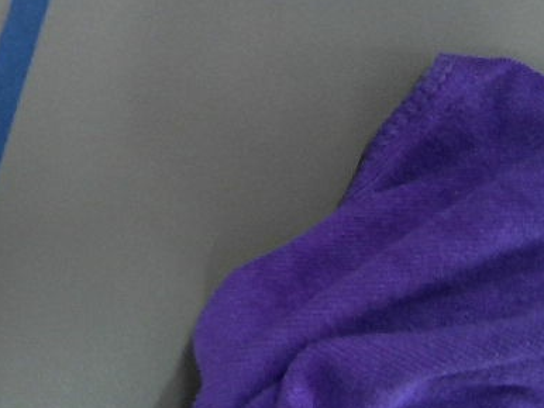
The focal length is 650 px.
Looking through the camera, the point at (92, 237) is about 19.0 centimeters away.
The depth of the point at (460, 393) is 16.7 centimeters.
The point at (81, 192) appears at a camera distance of 18.7 centimeters.
